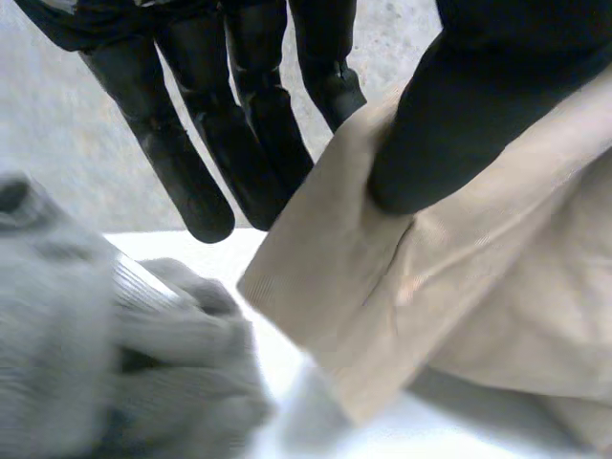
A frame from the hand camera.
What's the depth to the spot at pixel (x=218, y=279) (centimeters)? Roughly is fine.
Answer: 48 cm
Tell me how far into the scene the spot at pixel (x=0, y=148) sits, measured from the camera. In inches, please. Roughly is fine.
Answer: 22 in
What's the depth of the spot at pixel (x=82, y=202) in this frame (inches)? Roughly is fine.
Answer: 24 in
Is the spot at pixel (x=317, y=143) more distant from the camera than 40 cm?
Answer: yes
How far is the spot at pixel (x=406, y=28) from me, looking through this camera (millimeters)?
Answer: 688 mm
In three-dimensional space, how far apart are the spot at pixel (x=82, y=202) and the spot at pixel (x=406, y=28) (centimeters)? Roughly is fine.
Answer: 65 cm
